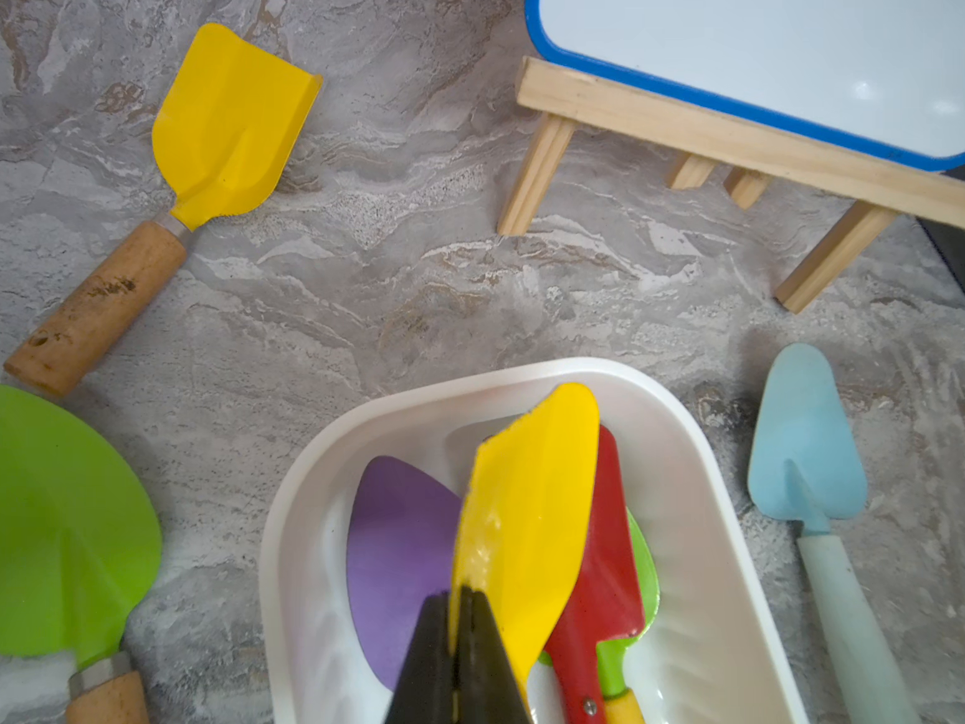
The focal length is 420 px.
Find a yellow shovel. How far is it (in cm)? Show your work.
Position in the image: (238, 101)
Opposite edges: (76, 384), (268, 53)
Size in pixels = sqrt((268 - 76)^2 + (384 - 53)^2) = 383 px
Actual size: about 17.5 cm
Depth = focal length * actual size / size in pixels = 420 * 17.5 / 383 = 19.2 cm
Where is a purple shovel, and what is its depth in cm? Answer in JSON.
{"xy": [404, 519], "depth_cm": 17.4}
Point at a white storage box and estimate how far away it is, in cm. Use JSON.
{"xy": [708, 667], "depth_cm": 16.8}
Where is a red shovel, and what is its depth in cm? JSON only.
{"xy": [603, 610], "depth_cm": 18.3}
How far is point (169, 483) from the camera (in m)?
0.185
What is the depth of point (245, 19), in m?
0.247
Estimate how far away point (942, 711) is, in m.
0.217
